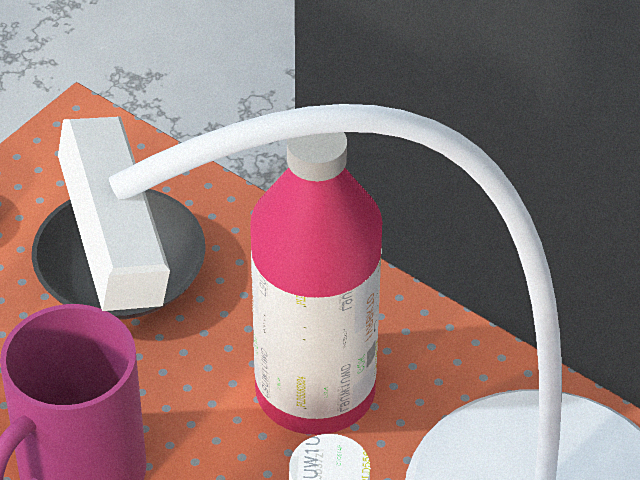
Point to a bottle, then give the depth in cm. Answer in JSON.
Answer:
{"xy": [316, 290], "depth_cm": 108.1}

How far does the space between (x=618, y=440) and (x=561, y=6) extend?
0.36 m

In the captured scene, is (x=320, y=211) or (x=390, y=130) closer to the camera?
(x=390, y=130)

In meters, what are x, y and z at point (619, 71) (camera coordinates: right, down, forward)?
(0.198, -0.112, 1.395)

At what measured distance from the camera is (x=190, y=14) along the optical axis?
7.615 ft

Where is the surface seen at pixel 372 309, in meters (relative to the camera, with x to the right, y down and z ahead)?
(0.028, 0.037, 1.120)

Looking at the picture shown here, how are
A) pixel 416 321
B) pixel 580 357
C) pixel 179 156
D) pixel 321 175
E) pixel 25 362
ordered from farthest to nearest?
1. pixel 580 357
2. pixel 416 321
3. pixel 25 362
4. pixel 321 175
5. pixel 179 156

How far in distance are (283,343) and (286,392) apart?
0.04 m

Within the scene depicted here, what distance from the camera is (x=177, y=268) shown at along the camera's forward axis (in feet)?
4.08

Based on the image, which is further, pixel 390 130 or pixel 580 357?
pixel 580 357

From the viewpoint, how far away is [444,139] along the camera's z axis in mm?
889

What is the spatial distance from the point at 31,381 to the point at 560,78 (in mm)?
478

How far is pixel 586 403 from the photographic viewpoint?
1167 mm

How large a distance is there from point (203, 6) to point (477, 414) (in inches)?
48.81

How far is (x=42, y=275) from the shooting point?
3.996 ft

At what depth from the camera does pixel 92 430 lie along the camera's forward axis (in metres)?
1.08

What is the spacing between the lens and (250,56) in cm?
227.7

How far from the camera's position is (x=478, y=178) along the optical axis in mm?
914
